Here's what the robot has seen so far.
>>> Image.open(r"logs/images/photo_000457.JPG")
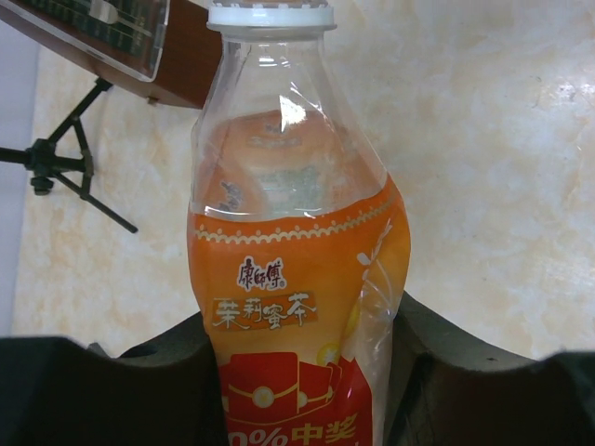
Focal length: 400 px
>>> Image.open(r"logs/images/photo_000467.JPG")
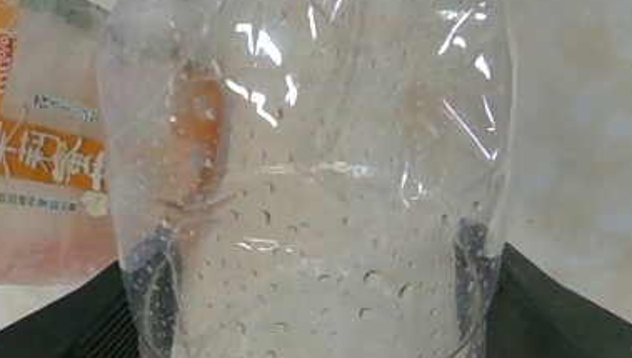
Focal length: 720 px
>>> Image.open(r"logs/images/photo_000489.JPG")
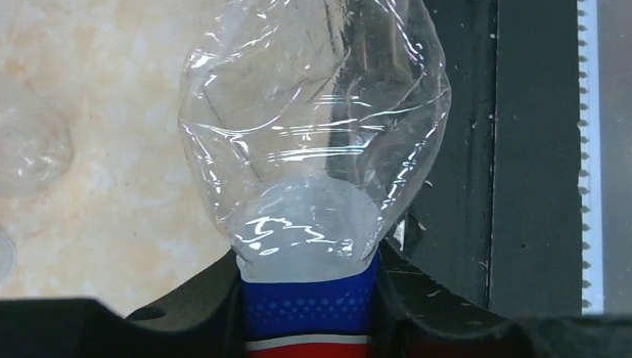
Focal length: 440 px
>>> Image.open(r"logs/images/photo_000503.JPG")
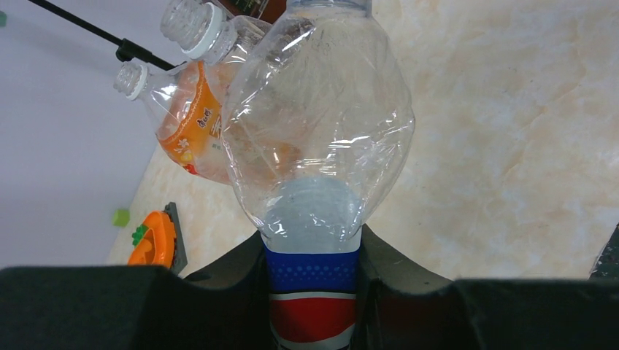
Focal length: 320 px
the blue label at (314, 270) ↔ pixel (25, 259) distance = 29.8 inches
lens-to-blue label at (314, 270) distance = 3.4 inches
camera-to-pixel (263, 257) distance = 3.6 inches
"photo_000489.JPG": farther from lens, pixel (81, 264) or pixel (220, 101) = pixel (81, 264)
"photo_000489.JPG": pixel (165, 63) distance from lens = 11.2 inches
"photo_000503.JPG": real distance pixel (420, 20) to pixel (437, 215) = 7.9 inches
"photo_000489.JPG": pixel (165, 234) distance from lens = 10.4 inches
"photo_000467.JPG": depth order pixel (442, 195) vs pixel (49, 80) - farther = pixel (49, 80)
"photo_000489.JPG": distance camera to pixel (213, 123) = 3.5 inches
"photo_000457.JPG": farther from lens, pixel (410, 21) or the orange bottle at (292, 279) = pixel (410, 21)
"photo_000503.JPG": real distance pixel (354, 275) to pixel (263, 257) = 1.1 inches
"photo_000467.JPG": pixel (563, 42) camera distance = 10.4 inches
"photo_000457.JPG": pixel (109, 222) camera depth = 18.9 inches
